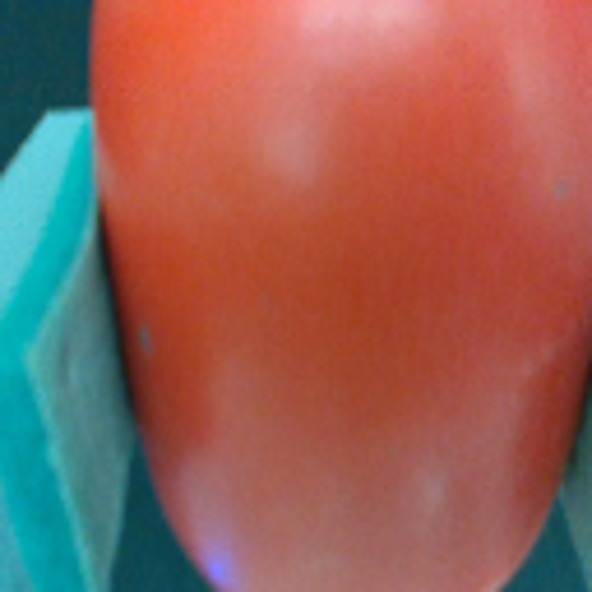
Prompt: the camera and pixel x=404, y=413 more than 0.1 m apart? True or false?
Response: false

